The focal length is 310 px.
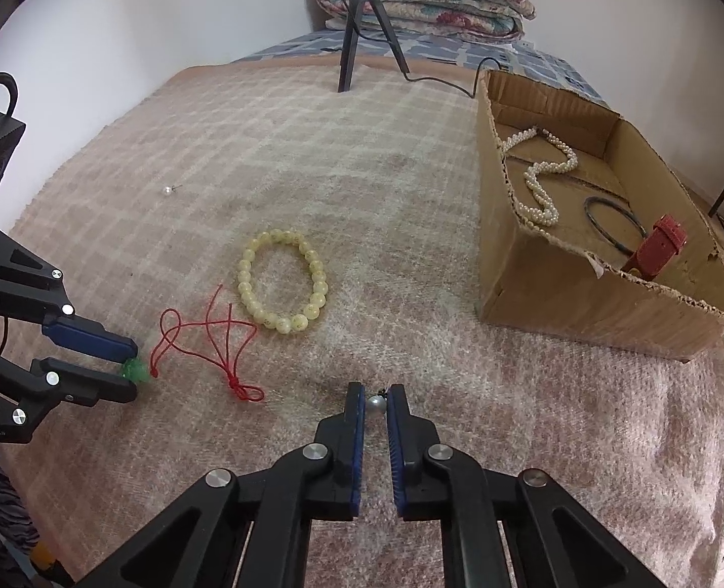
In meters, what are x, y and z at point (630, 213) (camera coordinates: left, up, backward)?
(-0.241, 0.077, -0.197)

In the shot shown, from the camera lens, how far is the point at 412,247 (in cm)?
17.3

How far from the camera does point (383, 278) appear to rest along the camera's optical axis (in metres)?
0.16

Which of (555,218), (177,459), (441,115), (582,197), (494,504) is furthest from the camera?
(441,115)

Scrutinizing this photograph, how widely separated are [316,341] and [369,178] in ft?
0.42

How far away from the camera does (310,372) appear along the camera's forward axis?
0.441 feet

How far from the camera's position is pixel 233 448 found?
11.5cm

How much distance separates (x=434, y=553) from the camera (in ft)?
0.29

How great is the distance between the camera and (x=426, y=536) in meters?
0.09

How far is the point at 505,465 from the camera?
10.7cm

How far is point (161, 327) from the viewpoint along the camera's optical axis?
0.491ft

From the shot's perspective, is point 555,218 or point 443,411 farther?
point 555,218

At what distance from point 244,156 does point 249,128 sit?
2.51 inches

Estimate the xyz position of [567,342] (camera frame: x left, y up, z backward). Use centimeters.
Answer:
(-10.8, -2.5, -13.7)

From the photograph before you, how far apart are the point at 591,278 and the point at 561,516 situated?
0.274 ft

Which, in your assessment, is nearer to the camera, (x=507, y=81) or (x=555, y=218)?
(x=555, y=218)

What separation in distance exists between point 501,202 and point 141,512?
0.22 m

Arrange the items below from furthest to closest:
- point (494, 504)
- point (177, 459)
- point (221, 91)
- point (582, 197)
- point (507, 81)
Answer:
point (221, 91), point (507, 81), point (582, 197), point (177, 459), point (494, 504)

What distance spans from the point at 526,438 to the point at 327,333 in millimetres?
104

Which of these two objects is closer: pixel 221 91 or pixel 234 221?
pixel 234 221

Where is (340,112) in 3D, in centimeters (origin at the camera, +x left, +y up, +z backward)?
(2.3, 19.0, -28.7)

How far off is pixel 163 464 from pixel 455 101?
0.43 m

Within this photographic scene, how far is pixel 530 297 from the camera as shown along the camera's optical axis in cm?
11.9
